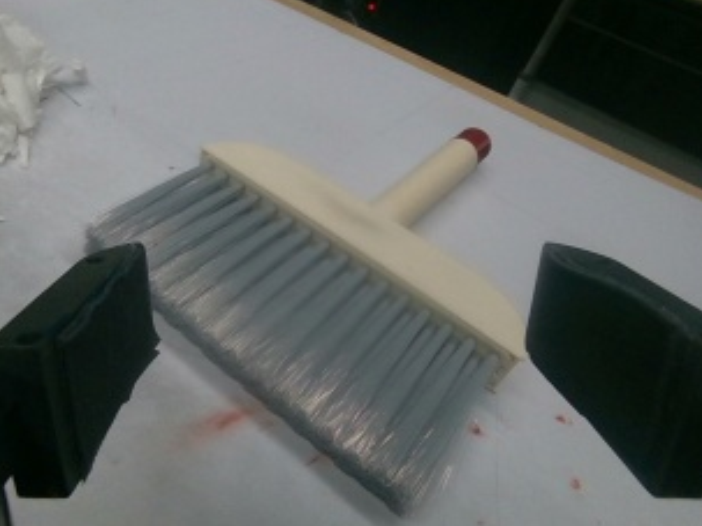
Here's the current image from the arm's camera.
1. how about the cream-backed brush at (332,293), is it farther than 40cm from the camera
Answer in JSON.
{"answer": false}
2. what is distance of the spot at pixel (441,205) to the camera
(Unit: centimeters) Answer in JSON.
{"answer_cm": 29.4}
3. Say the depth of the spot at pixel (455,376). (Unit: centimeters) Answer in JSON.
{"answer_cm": 17.7}
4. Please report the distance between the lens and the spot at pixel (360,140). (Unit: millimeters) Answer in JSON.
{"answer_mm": 323}
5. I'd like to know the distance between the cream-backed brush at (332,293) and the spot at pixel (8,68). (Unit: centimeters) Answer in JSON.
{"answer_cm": 18.6}
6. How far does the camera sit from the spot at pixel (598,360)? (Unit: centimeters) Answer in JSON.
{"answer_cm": 8.5}
